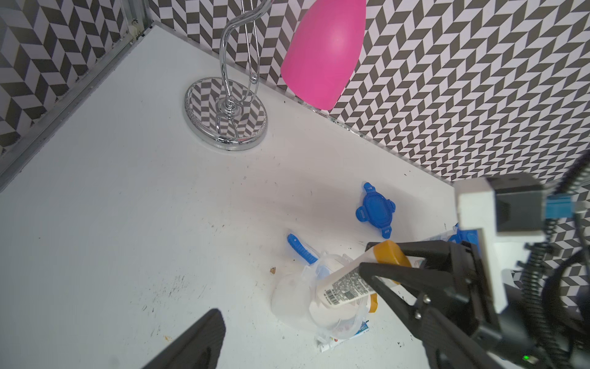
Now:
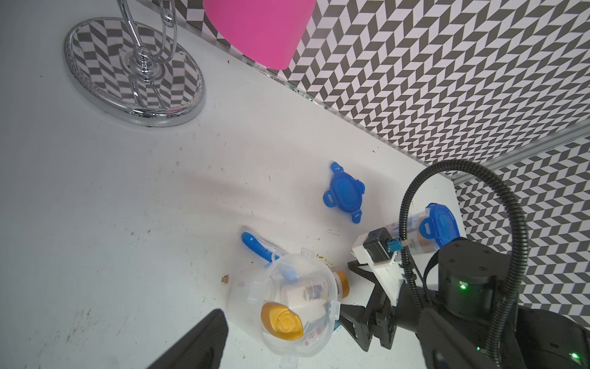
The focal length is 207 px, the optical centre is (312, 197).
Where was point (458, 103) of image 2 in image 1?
[491, 131]
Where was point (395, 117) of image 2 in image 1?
[427, 144]
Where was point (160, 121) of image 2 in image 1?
[234, 146]
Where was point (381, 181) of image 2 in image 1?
[412, 203]
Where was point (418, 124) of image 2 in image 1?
[451, 151]
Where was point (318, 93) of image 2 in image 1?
[355, 124]
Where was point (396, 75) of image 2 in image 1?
[427, 107]
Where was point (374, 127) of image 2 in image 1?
[406, 153]
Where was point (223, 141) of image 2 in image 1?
[276, 161]
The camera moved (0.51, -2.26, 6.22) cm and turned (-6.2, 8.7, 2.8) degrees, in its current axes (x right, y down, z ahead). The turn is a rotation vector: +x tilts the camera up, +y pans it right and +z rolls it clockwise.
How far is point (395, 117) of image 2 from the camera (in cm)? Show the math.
Match in image 1: (427, 144)
Lens distortion: small
Corrected for the turn = (427, 144) rotated by (6.2, -8.7, -2.8) degrees = (389, 119)
Parallax in x = 389 − 395 = -6 px, too small to triangulate
Depth ≈ 57.7 cm
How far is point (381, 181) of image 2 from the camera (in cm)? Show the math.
Match in image 1: (412, 203)
Lens distortion: small
Corrected for the turn = (412, 203) rotated by (6.2, -8.7, -2.8) degrees = (376, 177)
Parallax in x = 376 − 381 = -5 px, too small to triangulate
Depth ≈ 55.2 cm
